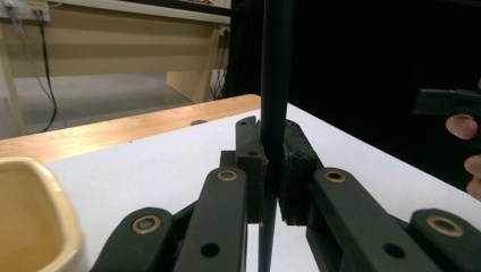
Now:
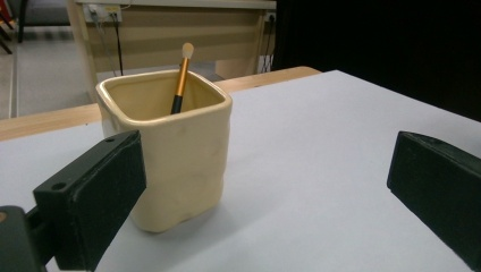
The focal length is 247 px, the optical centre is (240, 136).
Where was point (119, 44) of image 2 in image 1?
[45, 47]
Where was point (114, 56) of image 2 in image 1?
[38, 60]
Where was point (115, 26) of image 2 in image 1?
[39, 25]
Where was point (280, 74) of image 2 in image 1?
[227, 103]
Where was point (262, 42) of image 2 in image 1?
[216, 56]
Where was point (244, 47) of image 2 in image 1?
[197, 59]
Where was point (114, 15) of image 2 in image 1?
[38, 12]
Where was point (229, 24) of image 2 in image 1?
[181, 35]
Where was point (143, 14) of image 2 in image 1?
[78, 15]
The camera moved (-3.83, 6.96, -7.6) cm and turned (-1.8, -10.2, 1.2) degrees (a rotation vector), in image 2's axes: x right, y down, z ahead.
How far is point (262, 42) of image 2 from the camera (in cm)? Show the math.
Same point in image 1: (216, 56)
Lens distortion: small
Corrected for the turn = (216, 56) rotated by (1.8, 10.2, -1.2) degrees = (258, 48)
Disparity in y = 48 − 42 = 6 px, too small to triangulate
Depth ≈ 186.7 cm
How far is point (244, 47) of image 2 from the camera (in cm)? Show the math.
Same point in image 1: (197, 59)
Lens distortion: small
Corrected for the turn = (197, 59) rotated by (1.8, 10.2, -1.2) degrees = (240, 52)
Disparity in y = 52 − 47 = 5 px, too small to triangulate
Depth ≈ 186.3 cm
